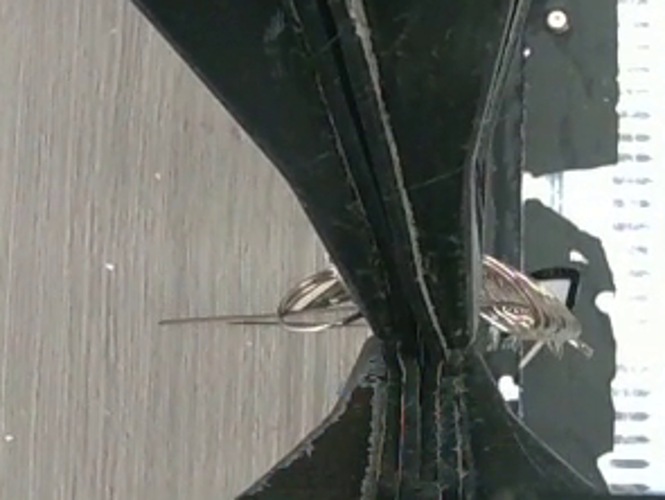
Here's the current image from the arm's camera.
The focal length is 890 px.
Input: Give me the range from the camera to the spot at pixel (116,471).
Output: About 43.5 centimeters.
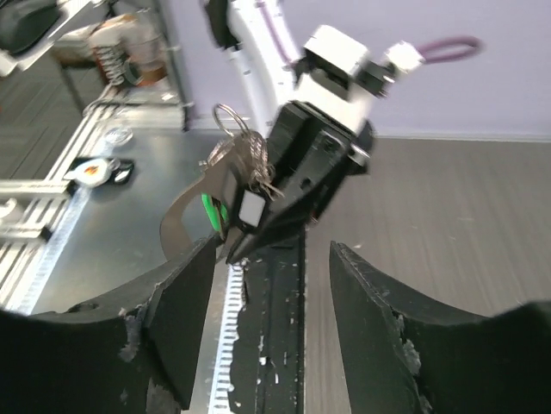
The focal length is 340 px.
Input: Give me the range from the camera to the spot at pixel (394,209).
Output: About 70.2 centimeters.
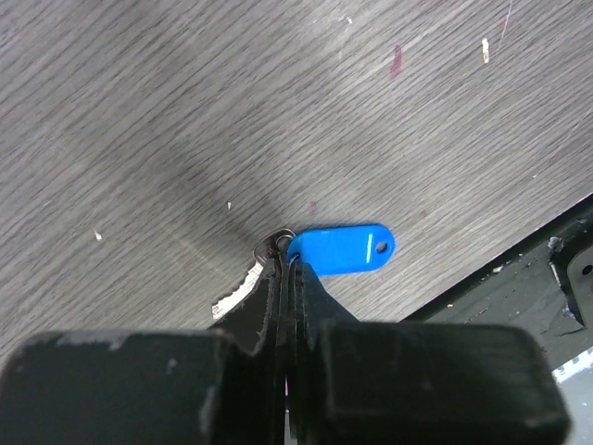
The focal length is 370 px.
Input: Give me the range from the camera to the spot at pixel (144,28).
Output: About 10.8 centimeters.
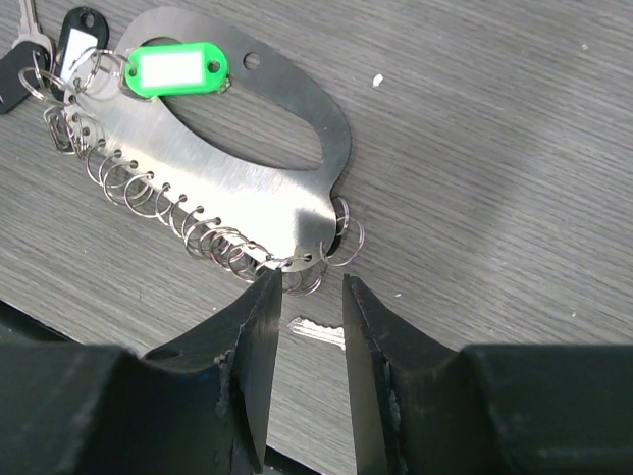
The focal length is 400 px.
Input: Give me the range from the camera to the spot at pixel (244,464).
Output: About 8.1 centimeters.
